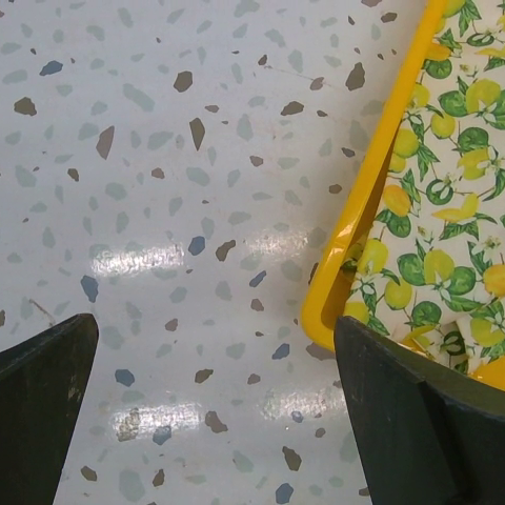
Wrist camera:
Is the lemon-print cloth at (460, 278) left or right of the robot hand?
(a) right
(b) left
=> a
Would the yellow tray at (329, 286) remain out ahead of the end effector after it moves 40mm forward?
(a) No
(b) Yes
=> b
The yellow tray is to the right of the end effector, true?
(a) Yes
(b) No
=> a
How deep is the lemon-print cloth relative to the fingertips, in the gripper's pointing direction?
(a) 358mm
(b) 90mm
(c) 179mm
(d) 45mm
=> b
